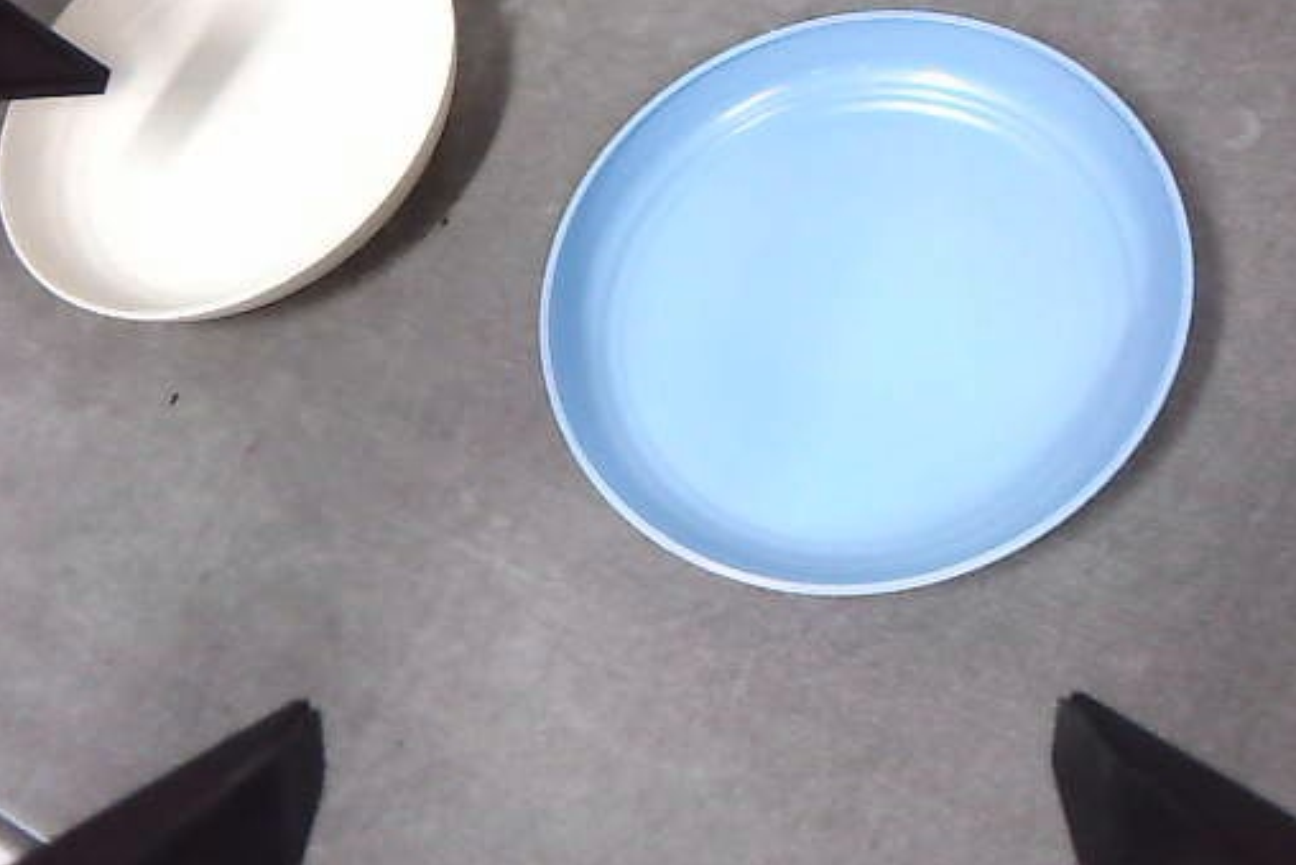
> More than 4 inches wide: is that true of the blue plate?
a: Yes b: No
a: Yes
